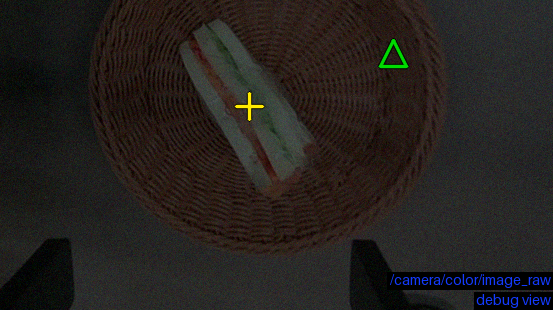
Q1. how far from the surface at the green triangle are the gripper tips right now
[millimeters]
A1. 286

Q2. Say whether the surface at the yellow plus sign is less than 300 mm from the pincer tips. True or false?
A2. True.

